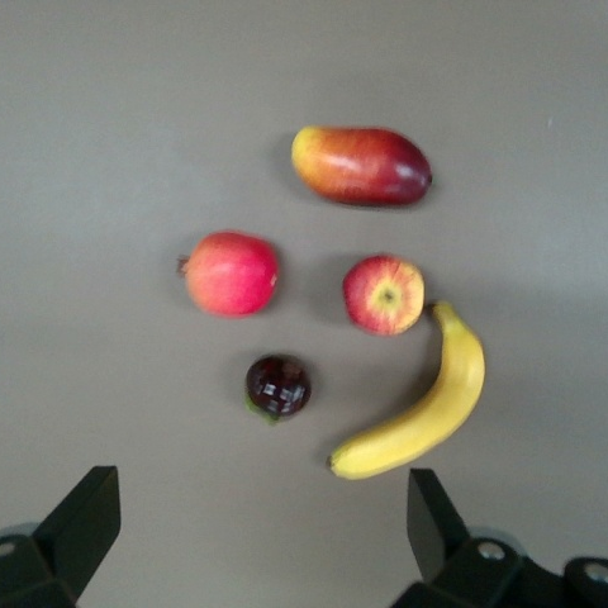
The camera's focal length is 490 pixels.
1. If I draw an arrow from the apple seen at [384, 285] to the gripper, does it point right or left?
left
2. To place a caption next to the banana inside the gap between the banana and the gripper, should it sit to the right or left of the banana?
left
3. To slide the banana toward the centre of the photo, which side of it should I push, left or right?
right
4. Rejecting the object shown lower in the frame, which of the small dark fruit seen at [278, 380] or the apple would be chosen?
the apple
5. If a detector's box slid from the apple onto the small dark fruit seen at [278, 380] by mistake, did it slide left or right?
left
